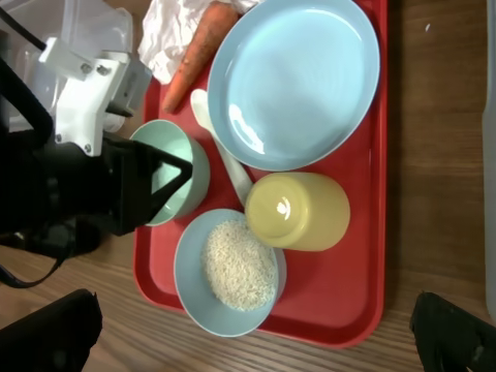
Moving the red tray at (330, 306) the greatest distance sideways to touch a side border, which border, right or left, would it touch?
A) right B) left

B)

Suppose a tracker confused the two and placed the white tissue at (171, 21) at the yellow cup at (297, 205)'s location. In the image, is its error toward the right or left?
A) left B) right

B)

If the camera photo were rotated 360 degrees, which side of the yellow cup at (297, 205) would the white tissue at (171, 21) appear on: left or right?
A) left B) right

A)

